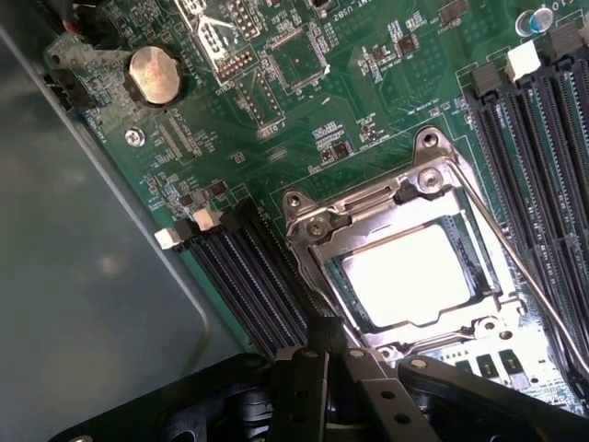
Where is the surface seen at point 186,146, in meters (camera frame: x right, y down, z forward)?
(-0.043, -0.032, 0.146)

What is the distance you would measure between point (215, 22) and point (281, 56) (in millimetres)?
25

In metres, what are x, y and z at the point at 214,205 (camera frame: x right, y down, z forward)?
(-0.034, -0.008, 0.155)

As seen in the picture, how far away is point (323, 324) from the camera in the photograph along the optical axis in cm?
13.8

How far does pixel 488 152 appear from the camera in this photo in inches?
4.93

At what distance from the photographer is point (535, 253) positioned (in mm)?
136

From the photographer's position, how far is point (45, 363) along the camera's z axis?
0.349 ft

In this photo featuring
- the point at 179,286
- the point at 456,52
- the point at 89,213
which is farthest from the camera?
the point at 179,286

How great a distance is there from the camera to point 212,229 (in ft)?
0.46

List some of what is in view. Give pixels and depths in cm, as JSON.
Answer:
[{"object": "cpu cover", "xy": [405, 267], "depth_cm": 14.3}, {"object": "locking lever", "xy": [515, 258], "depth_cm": 12.1}]

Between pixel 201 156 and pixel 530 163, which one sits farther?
pixel 201 156

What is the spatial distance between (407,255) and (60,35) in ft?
0.54

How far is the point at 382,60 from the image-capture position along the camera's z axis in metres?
0.12

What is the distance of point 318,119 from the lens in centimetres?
13.2

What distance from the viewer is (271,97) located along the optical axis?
13.2cm

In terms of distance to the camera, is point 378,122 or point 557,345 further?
point 557,345

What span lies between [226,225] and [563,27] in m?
0.12

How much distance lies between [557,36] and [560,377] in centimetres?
14.6
